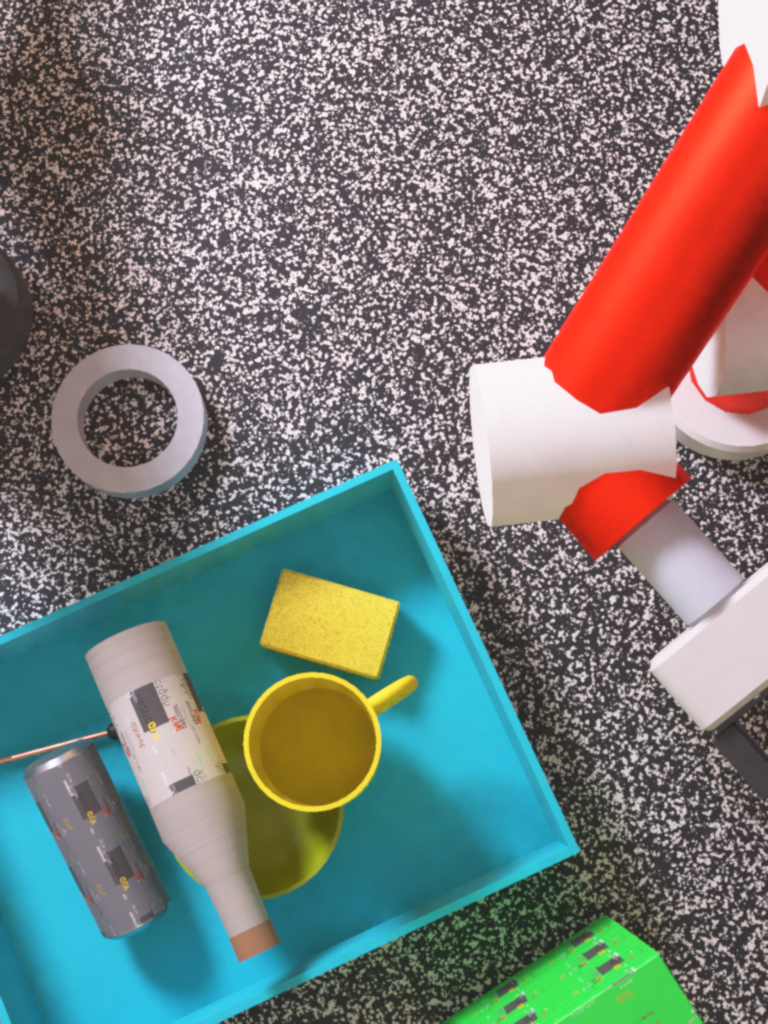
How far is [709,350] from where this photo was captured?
3.051 ft

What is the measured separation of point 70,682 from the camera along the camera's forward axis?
41.46 inches

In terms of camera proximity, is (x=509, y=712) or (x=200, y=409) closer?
(x=509, y=712)

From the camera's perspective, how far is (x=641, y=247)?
0.815 metres

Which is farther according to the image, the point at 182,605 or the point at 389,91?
the point at 389,91

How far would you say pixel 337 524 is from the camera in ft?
3.521

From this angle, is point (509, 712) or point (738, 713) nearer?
point (738, 713)

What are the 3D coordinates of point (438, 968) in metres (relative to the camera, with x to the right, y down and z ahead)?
(0.039, 0.330, 1.021)

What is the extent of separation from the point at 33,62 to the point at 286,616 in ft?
1.640

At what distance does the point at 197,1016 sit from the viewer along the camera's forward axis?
3.206 ft

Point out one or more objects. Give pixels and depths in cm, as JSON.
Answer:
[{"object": "can", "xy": [97, 839], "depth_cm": 96.9}]

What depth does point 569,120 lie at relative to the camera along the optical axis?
113.1 centimetres

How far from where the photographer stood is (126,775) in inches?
41.01

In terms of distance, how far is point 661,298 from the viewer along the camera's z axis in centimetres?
81.3

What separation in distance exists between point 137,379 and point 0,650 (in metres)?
0.235

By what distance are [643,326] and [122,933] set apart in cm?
54.0

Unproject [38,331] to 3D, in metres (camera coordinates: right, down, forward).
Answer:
(-0.269, -0.141, 1.102)

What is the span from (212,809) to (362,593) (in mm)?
194
